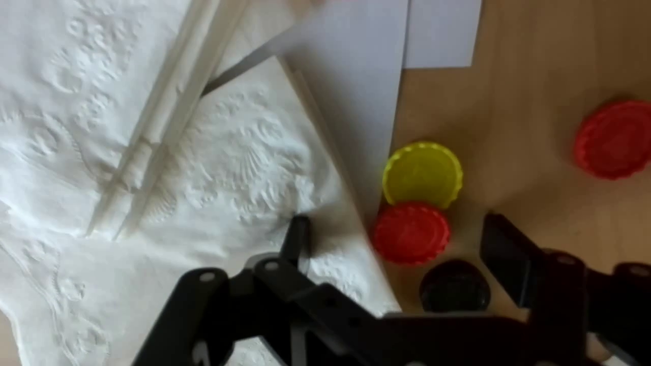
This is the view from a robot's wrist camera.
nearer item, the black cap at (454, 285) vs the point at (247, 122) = the point at (247, 122)
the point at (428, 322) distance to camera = 94 mm
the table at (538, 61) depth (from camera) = 135 mm
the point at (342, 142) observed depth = 144 mm
